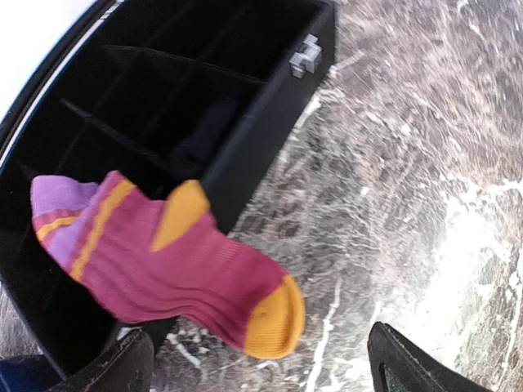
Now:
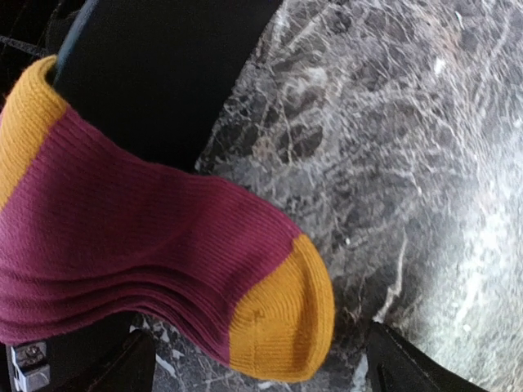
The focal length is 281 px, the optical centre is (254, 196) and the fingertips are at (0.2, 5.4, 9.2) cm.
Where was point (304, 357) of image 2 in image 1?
[288, 338]
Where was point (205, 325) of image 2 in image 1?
[230, 323]
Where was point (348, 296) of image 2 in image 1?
[310, 308]
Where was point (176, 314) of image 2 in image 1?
[211, 319]
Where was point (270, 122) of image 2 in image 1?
[274, 217]
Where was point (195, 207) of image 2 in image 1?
[230, 258]
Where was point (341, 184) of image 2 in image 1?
[308, 251]
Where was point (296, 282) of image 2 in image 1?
[284, 298]
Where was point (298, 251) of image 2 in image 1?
[286, 283]
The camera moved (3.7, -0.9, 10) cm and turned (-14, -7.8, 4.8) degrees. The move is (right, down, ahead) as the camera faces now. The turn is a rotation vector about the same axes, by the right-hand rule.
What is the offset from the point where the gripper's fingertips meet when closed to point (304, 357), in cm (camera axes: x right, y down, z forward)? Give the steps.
In image 1: (288, 338)
Lens distortion: large, but it has little effect on this depth
Without the rotation = (288, 338) rotated by (14, 7.8, -4.8) degrees = (332, 258)
Disparity in y = 258 - 357 = -99 px
Pixels from centre = 258 - 196 = 62 px
Depth = (focal length × move down - pixels from centre × move ahead) / disparity = (281 × (-0.9) - 62 × 10) / (-99) = (-252.9 - 620) / (-99) = -872.9 / (-99) = 8.8 cm
Right of the camera ≈ 1.8 cm
Down from the camera ≈ 5.7 cm
From the fingertips = (right, down, depth) - fingertips = (1.8, 5.7, 8.8) - (0.2, 5.4, 9.2) = (1.6, 0.3, -0.4) cm
Is that point where the fingertips would close? yes
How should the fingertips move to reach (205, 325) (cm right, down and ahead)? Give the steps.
In image 1: (230, 323)
Lens distortion: large, but it has little effect on this depth
Without the rotation = (230, 323) rotated by (14, 7.8, -4.8) degrees = (276, 247)
Disparity in y = 247 - 325 = -78 px
Pixels from centre = 247 - 196 = 51 px
Depth = (focal length × move down - pixels from centre × move ahead) / disparity = (281 × (-0.9) - 51 × 10) / (-78) = (-252.9 - 510) / (-78) = -762.9 / (-78) = 9.8 cm
Right of the camera ≈ -1.9 cm
Down from the camera ≈ 4.9 cm
From the fingertips = (right, down, depth) - fingertips = (-1.9, 4.9, 9.8) - (0.2, 5.4, 9.2) = (-2.1, -0.5, 0.6) cm
Is that point where the fingertips would close? maybe
